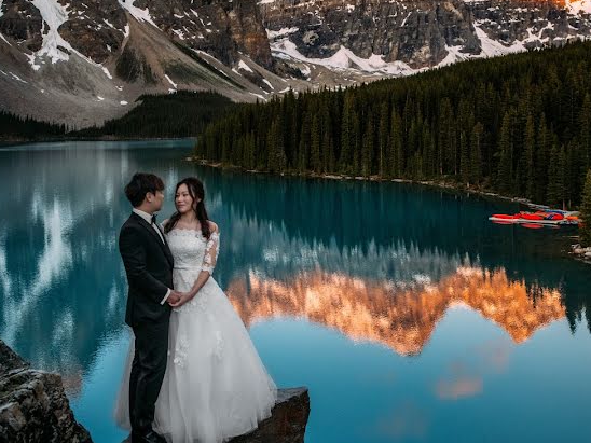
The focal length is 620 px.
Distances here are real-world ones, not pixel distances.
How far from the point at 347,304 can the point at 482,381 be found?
11.4 m

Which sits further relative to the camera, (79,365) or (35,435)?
(79,365)

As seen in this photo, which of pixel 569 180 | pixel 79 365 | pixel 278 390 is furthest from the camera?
pixel 569 180

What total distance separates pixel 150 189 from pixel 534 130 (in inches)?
2801

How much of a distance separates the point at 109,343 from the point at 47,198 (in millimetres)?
51935

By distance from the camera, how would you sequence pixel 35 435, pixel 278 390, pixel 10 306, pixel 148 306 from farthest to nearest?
1. pixel 10 306
2. pixel 278 390
3. pixel 148 306
4. pixel 35 435

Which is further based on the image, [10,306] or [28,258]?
[28,258]

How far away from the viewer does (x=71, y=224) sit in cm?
5748

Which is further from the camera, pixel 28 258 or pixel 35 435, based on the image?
pixel 28 258

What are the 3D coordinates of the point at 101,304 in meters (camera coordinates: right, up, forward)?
(-9.89, -4.24, 32.86)

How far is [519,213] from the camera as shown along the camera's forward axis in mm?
57205

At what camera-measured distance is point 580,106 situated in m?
73.0

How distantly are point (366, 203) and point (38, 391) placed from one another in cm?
6563

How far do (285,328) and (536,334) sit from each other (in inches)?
441

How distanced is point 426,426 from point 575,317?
14056 millimetres

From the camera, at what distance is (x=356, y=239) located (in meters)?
50.6

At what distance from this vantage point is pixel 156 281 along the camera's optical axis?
28.4 feet

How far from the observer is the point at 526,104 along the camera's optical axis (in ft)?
253

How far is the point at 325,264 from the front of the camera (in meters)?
42.7

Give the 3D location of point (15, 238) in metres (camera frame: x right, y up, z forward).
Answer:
(-22.04, -1.32, 50.86)

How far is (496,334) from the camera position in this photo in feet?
88.6

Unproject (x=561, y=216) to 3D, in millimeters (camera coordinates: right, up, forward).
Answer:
(24433, 481, 55475)

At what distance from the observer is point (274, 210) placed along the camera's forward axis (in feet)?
221
